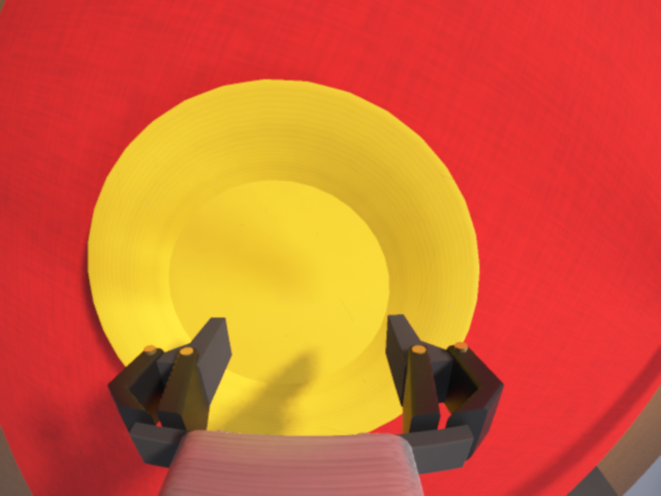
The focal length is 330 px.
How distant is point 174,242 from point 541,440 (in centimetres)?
32.5

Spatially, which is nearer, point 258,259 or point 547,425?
point 258,259

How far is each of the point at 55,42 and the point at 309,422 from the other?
0.27 m

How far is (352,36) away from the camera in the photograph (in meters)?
0.13

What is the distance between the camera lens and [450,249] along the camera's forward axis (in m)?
0.15

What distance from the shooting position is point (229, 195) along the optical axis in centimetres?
14.5

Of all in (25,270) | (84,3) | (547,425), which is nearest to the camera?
(84,3)

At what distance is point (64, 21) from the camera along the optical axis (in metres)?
0.11

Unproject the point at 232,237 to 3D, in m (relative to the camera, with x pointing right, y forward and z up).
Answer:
(-0.045, 0.151, 0.005)

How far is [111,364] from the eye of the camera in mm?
175

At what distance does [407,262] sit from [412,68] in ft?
0.30

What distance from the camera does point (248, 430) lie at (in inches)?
6.88

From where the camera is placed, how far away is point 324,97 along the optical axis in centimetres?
12.3

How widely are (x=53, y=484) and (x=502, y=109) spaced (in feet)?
1.84

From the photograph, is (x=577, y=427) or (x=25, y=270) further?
(x=577, y=427)

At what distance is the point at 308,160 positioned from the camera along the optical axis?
138 mm

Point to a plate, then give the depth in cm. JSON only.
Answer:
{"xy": [284, 250], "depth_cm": 15.4}

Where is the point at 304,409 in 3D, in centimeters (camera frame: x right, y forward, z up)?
(-1.5, 17.6, -9.3)
